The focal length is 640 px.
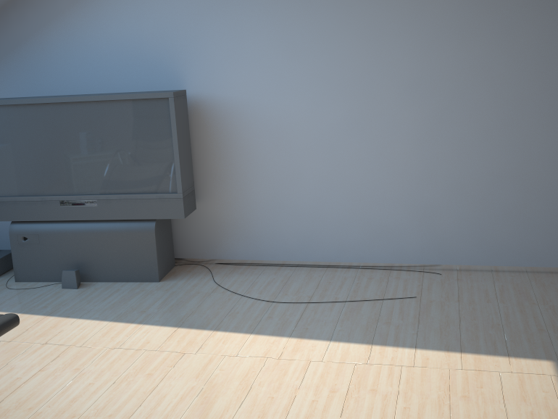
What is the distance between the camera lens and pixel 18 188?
16.7 ft

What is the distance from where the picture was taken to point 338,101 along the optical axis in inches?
189

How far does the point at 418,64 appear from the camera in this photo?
181 inches

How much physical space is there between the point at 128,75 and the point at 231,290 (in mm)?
1923

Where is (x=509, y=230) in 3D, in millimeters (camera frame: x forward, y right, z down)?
(4717, 1699, 158)

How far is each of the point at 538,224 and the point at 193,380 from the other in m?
2.76

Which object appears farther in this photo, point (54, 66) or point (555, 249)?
point (54, 66)

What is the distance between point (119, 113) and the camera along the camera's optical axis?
4793 mm

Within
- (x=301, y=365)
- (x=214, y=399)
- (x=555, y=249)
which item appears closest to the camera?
(x=214, y=399)

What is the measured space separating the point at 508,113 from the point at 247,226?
2.17m

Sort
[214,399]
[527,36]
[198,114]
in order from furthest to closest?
1. [198,114]
2. [527,36]
3. [214,399]

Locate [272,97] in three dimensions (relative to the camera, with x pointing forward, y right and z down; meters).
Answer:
(4.92, -0.05, -0.86)

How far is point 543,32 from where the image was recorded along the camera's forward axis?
434 centimetres

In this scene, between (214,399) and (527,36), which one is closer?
(214,399)

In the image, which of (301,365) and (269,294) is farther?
(269,294)

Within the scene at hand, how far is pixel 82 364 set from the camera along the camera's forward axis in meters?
3.71

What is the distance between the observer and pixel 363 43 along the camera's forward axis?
465cm

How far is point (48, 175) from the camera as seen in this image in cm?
501

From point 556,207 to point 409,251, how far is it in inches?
43.5

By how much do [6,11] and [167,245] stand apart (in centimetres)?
234

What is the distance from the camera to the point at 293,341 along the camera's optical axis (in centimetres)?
384

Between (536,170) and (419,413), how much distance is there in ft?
7.61

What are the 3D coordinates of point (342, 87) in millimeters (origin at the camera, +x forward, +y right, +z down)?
(4766, 472, -909)
